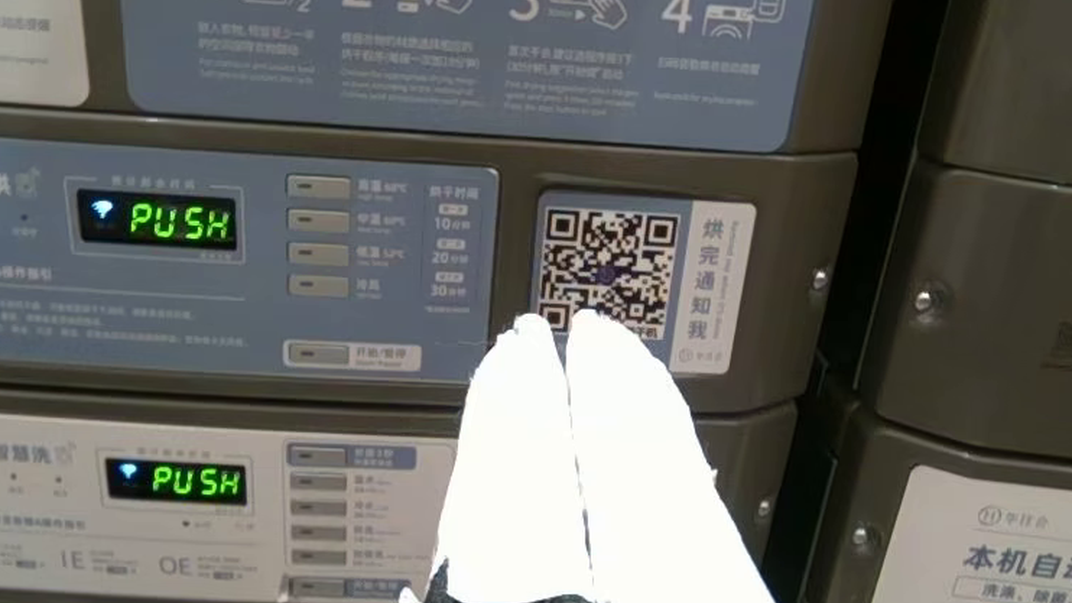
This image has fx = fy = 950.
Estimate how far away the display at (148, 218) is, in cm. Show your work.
Actual span ≈ 6.9 cm
Opposite edges: (78, 214), (236, 224)
Apparent span = sqrt((236 - 78)^2 + (224 - 214)^2) = 158 px
Depth = focal length * actual span / apparent span = 950 * 6.9 / 158 = 41.5 cm
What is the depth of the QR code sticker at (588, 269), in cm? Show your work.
Actual span ≈ 6.2 cm
Opposite edges: (541, 264), (672, 278)
Apparent span = sqrt((672 - 541)^2 + (278 - 264)^2) = 132 px
Depth = focal length * actual span / apparent span = 950 * 6.2 / 132 = 44.6 cm
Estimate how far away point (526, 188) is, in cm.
42.0
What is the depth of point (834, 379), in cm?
51.2
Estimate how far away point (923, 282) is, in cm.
45.4
